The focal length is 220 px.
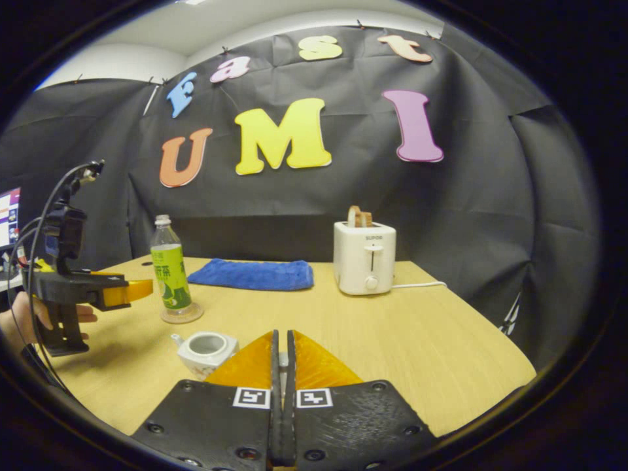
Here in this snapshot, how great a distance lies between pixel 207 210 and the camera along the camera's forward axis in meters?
0.739

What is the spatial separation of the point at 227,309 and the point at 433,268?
0.634 m

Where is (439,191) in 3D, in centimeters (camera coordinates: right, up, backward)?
(40.1, 15.8, -55.9)

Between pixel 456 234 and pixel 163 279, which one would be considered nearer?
pixel 163 279

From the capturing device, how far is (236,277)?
20.78 inches

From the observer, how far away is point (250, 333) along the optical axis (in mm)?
290

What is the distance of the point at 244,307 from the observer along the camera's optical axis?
1.270 ft

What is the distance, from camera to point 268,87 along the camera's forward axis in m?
0.648

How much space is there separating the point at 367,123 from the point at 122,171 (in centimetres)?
127.6

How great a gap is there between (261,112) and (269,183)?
0.345 m

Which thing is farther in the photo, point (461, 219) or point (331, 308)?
point (461, 219)

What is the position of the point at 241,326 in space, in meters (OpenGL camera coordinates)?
(-0.122, -0.179, -0.313)

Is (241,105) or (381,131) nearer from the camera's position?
(381,131)

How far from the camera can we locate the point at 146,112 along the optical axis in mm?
784

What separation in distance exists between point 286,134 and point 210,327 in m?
0.697

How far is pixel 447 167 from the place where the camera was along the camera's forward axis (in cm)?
52.9

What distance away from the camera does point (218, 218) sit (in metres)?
0.733
